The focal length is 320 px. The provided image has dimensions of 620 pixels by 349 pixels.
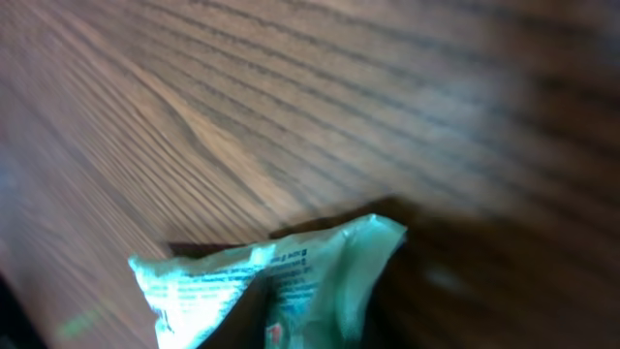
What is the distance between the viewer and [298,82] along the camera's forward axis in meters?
0.092

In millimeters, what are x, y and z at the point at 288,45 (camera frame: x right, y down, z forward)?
(-5, -37, 91)

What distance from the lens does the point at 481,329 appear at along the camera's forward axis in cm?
8.1

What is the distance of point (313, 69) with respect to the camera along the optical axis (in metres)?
0.089

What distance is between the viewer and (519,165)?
68 mm

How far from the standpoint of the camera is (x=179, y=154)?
0.430 ft

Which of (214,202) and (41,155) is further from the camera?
(41,155)

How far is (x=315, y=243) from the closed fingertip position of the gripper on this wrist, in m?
0.016

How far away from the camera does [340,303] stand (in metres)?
0.083

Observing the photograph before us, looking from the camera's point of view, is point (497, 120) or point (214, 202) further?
point (214, 202)

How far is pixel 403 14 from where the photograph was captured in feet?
0.239

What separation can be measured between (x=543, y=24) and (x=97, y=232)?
23.4 cm

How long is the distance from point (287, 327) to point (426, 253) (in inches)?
1.72

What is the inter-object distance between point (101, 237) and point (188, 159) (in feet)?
0.372

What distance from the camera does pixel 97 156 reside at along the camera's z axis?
171 mm

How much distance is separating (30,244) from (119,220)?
0.601 feet

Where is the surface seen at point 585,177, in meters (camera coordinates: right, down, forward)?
(0.056, 0.001, 0.062)

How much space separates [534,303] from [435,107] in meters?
0.052

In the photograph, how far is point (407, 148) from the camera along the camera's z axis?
3.15 inches

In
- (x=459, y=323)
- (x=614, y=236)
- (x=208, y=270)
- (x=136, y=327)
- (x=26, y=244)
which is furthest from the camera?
(x=26, y=244)

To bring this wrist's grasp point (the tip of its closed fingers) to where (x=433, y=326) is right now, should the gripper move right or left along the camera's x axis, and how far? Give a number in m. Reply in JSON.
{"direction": "right", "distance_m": 0.036}

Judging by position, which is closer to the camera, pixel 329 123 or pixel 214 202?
pixel 329 123

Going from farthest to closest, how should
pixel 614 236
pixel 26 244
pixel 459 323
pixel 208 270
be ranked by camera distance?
pixel 26 244 → pixel 208 270 → pixel 459 323 → pixel 614 236

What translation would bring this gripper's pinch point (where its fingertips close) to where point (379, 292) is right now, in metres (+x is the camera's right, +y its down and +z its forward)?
(0.022, 0.001, 0.001)

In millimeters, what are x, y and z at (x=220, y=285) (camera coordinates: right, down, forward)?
(-30, 39, 108)

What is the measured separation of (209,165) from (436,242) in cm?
8.5

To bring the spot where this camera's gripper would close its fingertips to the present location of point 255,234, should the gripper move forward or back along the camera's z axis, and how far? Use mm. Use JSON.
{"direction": "forward", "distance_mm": 23}
